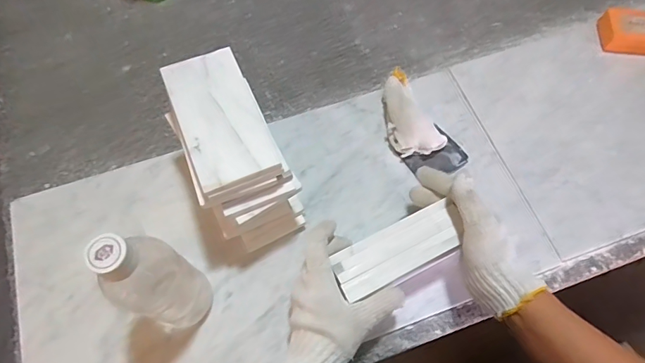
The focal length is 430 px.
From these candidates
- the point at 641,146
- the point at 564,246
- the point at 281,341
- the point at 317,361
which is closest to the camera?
the point at 317,361

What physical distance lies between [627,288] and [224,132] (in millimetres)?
1516

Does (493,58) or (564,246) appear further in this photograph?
(493,58)

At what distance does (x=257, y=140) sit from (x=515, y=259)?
268 mm

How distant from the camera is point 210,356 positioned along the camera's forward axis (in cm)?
46.7

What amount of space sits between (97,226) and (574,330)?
525 mm

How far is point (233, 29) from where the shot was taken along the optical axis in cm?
65.8

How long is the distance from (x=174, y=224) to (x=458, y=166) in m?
0.369

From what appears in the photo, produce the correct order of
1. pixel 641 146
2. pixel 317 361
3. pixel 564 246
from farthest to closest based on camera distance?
1. pixel 641 146
2. pixel 564 246
3. pixel 317 361

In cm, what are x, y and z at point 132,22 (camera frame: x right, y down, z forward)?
(-30.3, -25.3, 68.2)

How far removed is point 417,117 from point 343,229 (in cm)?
17.4

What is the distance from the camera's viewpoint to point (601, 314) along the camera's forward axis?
1.397 meters

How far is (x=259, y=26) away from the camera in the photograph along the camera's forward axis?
664mm

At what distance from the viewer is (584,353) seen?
36.0 cm

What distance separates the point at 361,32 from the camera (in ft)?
2.195

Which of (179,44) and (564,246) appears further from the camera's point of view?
(179,44)

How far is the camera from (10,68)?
639 millimetres

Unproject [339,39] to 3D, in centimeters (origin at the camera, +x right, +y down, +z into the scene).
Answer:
(2.7, -22.1, 66.4)

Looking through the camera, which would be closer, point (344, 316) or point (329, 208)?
point (344, 316)

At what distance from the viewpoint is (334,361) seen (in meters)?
0.397

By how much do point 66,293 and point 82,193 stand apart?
4.89 inches

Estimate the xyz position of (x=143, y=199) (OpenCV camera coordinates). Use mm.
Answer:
(-229, 23, 548)

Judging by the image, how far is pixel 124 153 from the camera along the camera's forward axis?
0.584 meters
